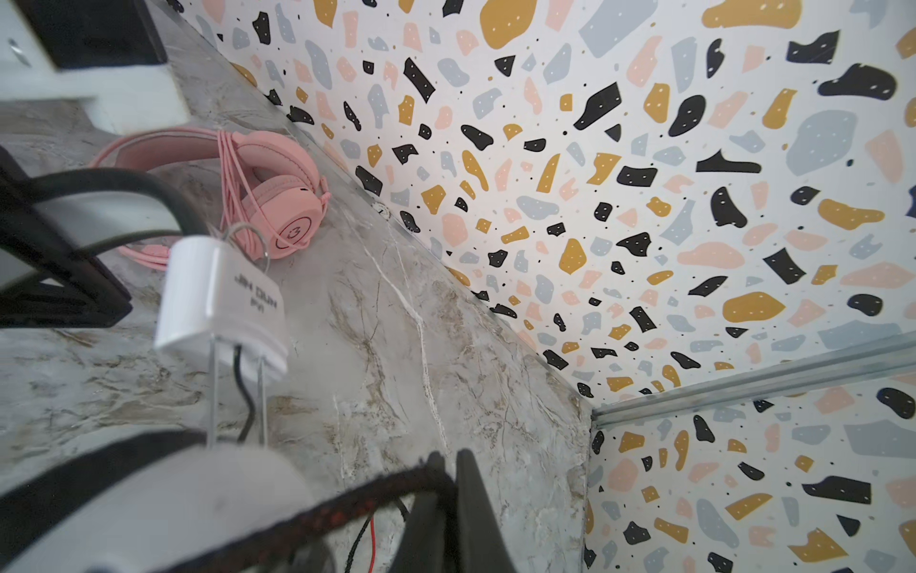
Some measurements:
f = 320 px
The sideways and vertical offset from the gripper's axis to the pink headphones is 21 cm to the left and 2 cm up.
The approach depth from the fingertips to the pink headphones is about 35 cm.
